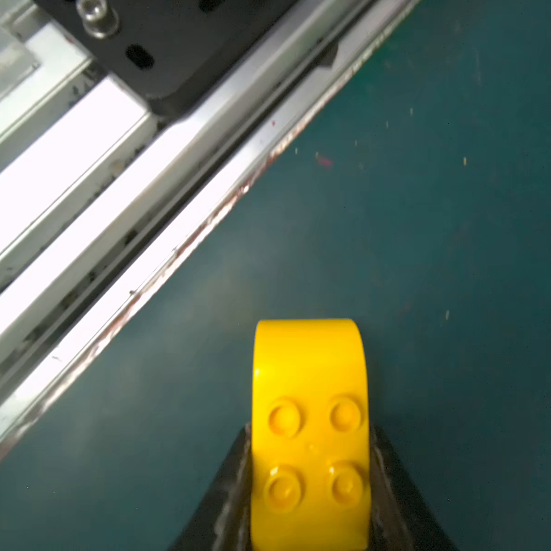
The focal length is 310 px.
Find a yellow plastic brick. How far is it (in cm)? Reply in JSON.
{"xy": [310, 498], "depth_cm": 7.7}
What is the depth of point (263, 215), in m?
0.115
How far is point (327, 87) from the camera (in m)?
0.124
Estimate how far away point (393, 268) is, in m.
0.114
